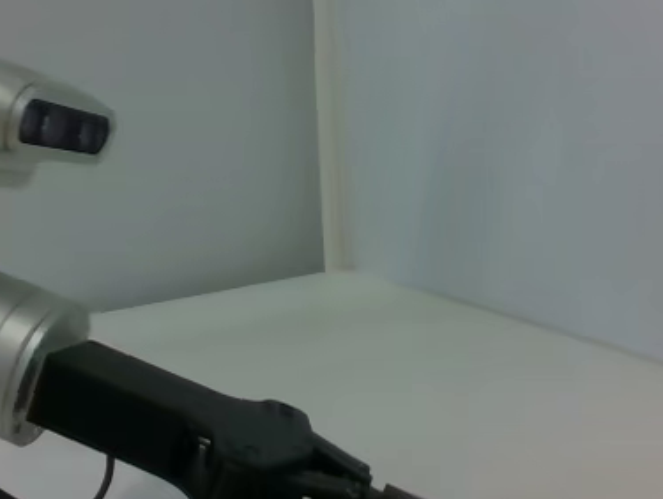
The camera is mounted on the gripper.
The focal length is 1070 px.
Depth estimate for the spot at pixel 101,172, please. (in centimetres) about 80.7 cm
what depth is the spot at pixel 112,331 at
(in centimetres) about 77.4 cm
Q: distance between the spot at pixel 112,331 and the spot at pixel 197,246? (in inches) about 4.9 in
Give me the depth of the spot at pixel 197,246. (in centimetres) about 87.0 cm
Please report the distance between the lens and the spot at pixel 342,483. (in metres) about 0.378 m
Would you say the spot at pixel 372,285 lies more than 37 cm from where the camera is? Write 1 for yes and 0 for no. 1
